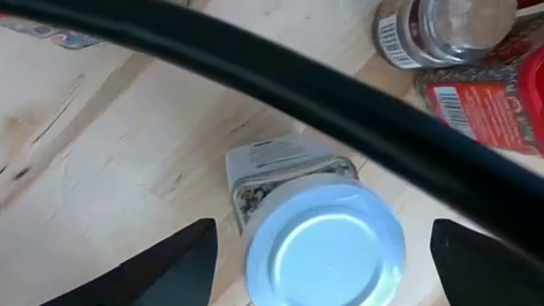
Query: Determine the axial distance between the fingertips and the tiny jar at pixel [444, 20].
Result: 6.1 cm
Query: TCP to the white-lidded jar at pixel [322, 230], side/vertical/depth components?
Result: Left by 0.2 cm, then up by 0.7 cm, then back by 1.1 cm
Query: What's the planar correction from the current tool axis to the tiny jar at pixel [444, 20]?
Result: Right by 5.0 cm, then up by 6.0 cm
